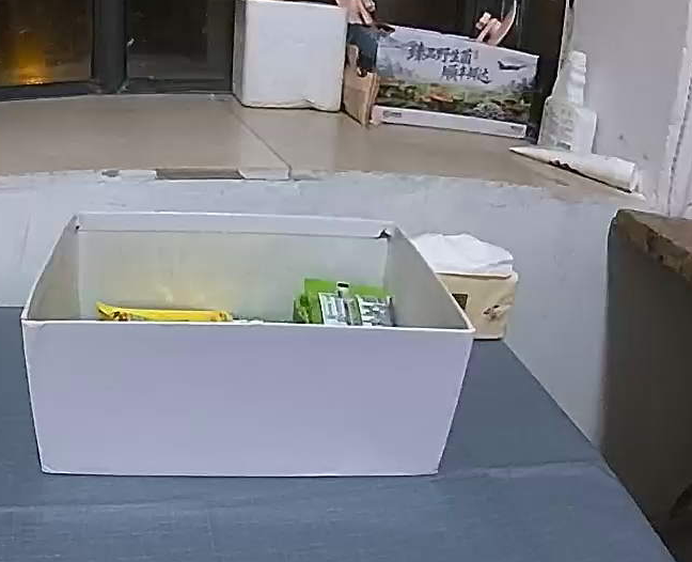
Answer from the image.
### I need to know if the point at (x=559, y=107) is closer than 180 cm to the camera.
Yes

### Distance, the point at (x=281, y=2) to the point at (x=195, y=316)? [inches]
~24.1 in

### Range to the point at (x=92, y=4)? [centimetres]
That's 103.5 cm.

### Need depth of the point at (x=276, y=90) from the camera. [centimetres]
About 102.8 cm.

